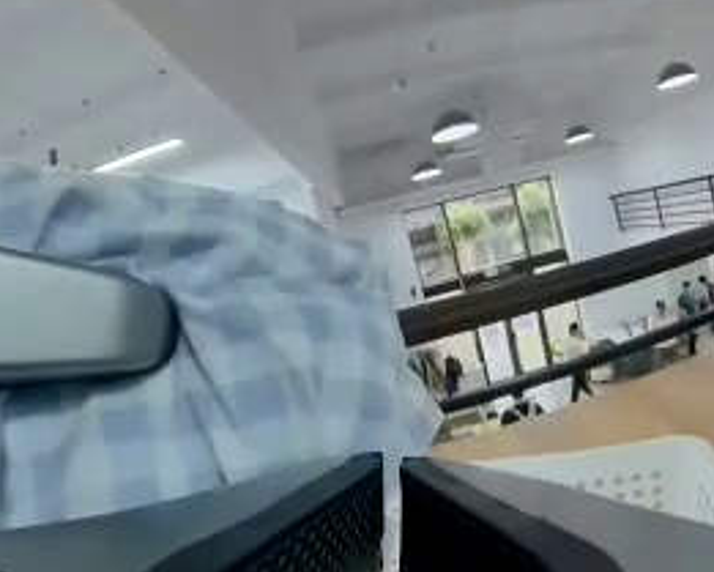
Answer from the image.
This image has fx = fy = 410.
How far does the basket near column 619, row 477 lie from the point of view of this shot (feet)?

0.9

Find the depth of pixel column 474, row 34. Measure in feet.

14.0

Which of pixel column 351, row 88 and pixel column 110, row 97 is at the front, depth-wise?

pixel column 110, row 97

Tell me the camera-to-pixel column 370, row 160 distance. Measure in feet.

22.0

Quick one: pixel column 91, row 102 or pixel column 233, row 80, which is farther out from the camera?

pixel column 91, row 102

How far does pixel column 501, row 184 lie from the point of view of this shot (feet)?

21.7

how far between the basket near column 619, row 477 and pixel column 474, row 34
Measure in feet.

17.1

